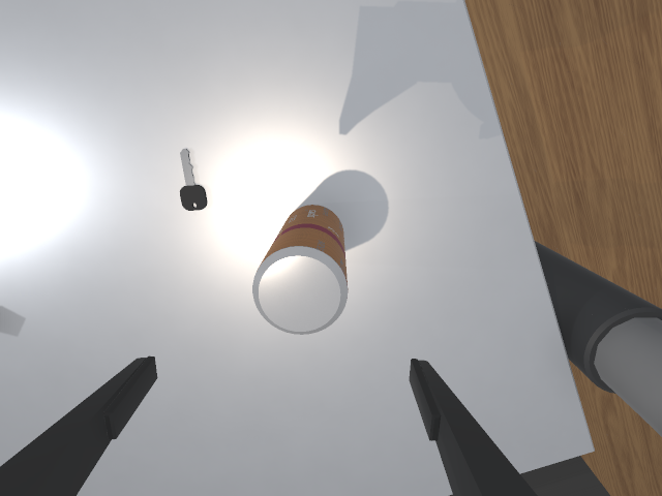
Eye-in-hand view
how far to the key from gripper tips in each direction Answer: Left by 103 mm, up by 14 mm and forward by 236 mm.
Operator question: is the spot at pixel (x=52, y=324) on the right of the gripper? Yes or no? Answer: No.
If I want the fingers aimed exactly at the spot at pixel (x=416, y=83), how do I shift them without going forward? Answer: Right by 84 mm and up by 98 mm.
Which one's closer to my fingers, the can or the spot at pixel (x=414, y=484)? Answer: The can.
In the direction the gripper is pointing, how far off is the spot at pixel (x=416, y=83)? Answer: 234 mm.
